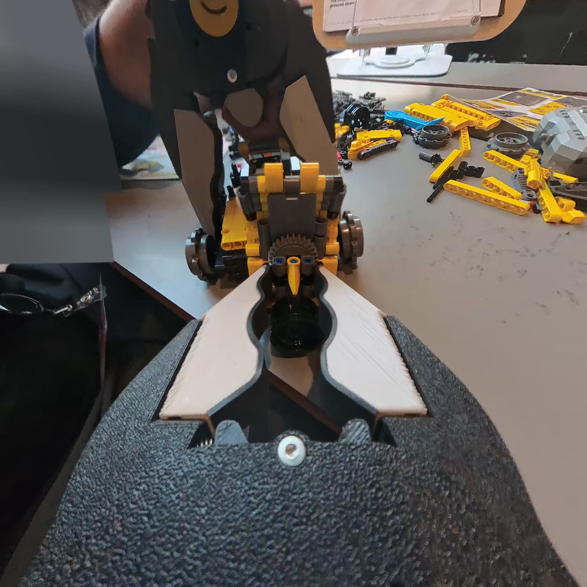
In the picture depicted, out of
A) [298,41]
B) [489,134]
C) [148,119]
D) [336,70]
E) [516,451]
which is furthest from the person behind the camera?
[336,70]

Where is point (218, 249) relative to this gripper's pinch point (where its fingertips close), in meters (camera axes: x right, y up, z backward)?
(-0.057, 0.020, -0.036)

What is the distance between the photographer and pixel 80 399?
22.8 centimetres

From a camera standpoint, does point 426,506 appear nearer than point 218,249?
Yes

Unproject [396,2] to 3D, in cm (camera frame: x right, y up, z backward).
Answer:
(17.3, 48.9, -41.4)

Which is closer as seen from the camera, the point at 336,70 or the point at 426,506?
the point at 426,506

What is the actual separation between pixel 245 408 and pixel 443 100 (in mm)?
461

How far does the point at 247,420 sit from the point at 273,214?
0.316ft

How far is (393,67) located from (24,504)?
0.84m

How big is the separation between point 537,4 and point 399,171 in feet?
5.23

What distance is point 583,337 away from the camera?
0.15 meters

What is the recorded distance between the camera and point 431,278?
18.4cm

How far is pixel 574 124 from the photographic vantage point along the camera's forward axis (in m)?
0.24

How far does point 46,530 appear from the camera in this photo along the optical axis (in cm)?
17.9

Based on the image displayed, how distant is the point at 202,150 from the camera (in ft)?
0.54

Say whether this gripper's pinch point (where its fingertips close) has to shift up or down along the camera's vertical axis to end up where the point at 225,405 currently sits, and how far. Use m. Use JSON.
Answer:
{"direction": "down", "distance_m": 0.043}

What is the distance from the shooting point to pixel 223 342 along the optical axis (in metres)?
0.08

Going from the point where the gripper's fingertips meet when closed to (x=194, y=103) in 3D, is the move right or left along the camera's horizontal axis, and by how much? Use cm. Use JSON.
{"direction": "left", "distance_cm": 6.2}

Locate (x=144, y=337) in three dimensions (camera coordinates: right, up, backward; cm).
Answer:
(-17.5, -5.2, -28.9)

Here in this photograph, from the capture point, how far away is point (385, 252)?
204mm

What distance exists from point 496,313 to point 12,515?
36.3cm

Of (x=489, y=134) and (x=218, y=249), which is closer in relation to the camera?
(x=218, y=249)

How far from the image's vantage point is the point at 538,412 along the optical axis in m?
0.12

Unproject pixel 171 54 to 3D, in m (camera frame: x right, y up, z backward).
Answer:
(-0.069, 0.136, -0.140)

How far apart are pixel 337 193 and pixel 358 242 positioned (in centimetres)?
5.1

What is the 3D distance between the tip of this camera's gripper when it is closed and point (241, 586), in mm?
130

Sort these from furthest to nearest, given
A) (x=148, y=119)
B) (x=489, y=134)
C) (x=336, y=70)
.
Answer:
1. (x=336, y=70)
2. (x=489, y=134)
3. (x=148, y=119)
